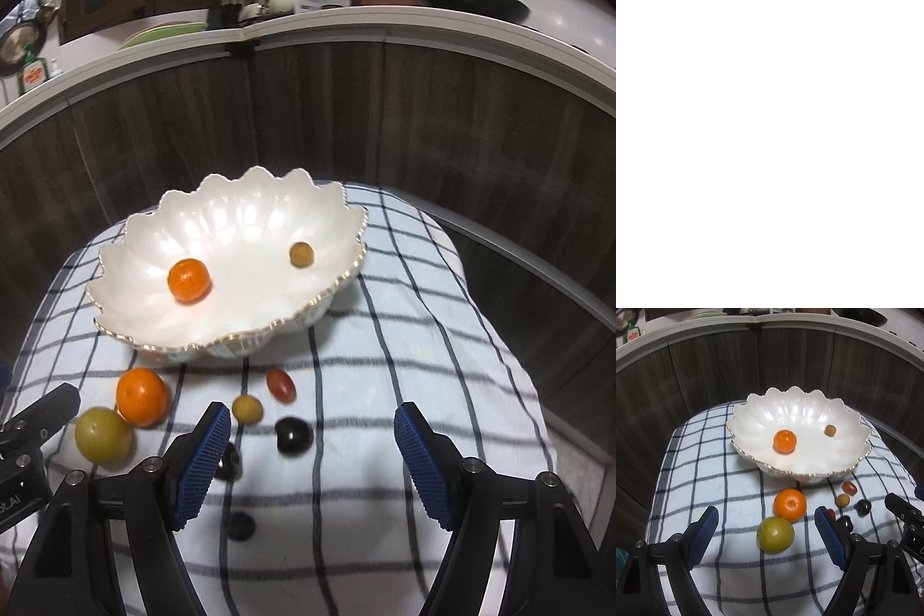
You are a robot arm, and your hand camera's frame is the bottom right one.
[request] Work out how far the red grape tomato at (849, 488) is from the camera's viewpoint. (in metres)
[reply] I'd estimate 0.221 metres.
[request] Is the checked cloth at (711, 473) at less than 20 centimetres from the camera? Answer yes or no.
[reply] No.
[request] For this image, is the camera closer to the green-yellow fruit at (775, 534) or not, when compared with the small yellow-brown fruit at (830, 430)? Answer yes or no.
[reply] Yes.
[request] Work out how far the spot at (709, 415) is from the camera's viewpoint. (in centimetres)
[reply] I'd say 39.7 centimetres.
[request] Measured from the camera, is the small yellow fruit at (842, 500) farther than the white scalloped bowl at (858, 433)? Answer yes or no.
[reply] No.
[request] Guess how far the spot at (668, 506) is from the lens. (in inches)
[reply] Somewhere near 8.2 inches.
